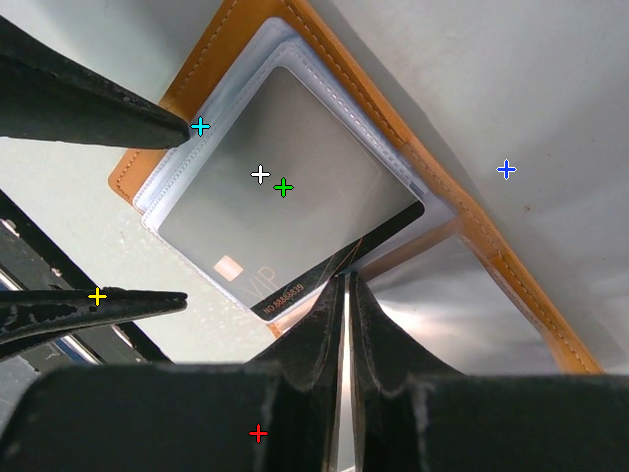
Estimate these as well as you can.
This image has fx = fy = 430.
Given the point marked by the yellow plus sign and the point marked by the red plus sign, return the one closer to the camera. the point marked by the red plus sign
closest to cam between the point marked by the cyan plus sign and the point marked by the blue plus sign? the point marked by the blue plus sign
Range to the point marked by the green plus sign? 12.6 cm
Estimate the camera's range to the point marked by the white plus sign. 12.7 cm
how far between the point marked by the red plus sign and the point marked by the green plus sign 9.9 cm
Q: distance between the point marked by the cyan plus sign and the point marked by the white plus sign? 2.3 cm
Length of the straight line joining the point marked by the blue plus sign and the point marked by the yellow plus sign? 10.6 cm
